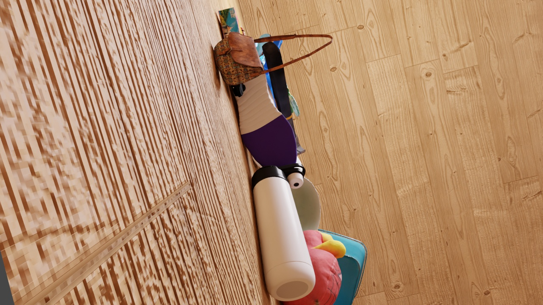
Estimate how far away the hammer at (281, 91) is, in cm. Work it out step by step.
Edges: (270, 42), (297, 153)
Actual size parallel to the image plane ≈ 24.7 cm
Size in pixels = √((297 - 270)² + (153 - 42)²) = 114 px
Focal length ≈ 390 px
Distance from the camera = focal length · actual size / size in pixels = 390 · 24.7 / 114 = 84.5 cm
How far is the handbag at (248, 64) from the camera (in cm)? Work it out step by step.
Edges: (222, 78), (330, 35)
Actual size parallel to the image plane ≈ 18.8 cm
Size in pixels = √((330 - 222)² + (78 - 35)²) = 116 px
Distance from the camera = focal length · actual size / size in pixels = 390 · 18.8 / 116 = 63.2 cm
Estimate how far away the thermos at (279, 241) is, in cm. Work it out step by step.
Edges: (267, 166), (294, 300)
Actual size parallel to the image plane ≈ 21.3 cm
Size in pixels = √((294 - 267)² + (300 - 166)²) = 137 px
Distance from the camera = focal length · actual size / size in pixels = 390 · 21.3 / 137 = 60.6 cm
